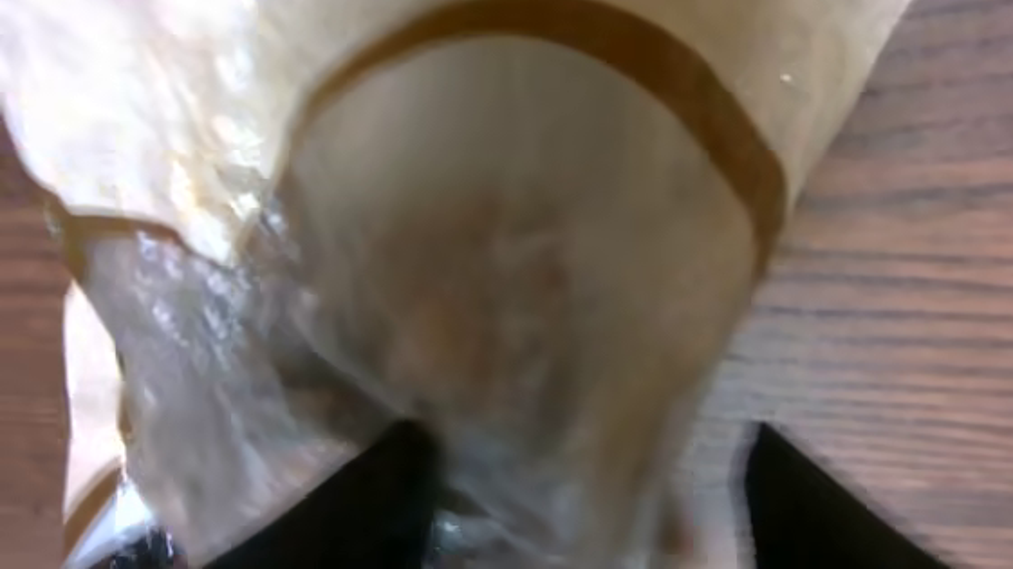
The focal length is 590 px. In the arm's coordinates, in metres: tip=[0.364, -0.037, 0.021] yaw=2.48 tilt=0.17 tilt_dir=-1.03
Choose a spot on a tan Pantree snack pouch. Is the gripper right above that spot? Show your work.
Tan Pantree snack pouch: at (423, 147)
Where the gripper would land: (591, 380)
Error right in the image ≈ -0.031 m
Error up in the image ≈ 0.043 m
Image right, in the arm's axes = (cos(yaw), sin(yaw)) = (cos(2.48), sin(2.48)) = (-0.789, 0.614)
Image up, in the arm's axes = (-sin(yaw), cos(yaw)) = (-0.614, -0.789)
Move = error right * image right + error up * image up = -0.031 * (-0.789, 0.614) + 0.043 * (-0.614, -0.789) = (-0.002, -0.053) m
Goal = tip + move = (0.364, -0.037) + (-0.002, -0.053) = (0.362, -0.090) m
Length of the move = sqrt((-0.002)^2 + (-0.053)^2) = 0.053 m
Lined up (within 0.02 m)? 0.053 >= 0.02, so no
